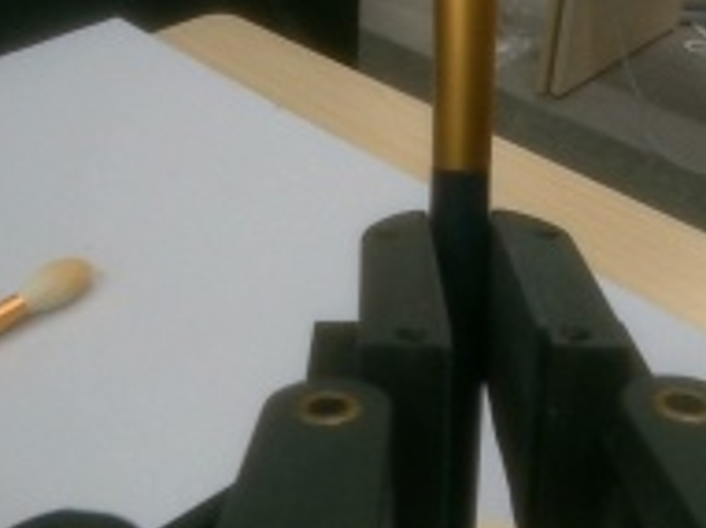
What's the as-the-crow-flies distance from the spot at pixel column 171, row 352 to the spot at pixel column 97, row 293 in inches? about 2.2 inches
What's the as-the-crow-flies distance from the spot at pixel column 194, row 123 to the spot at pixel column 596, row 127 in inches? about 59.4 inches
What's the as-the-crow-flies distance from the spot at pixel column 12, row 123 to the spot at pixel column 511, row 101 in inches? about 61.6 inches
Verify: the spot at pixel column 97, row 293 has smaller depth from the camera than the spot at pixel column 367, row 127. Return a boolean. true
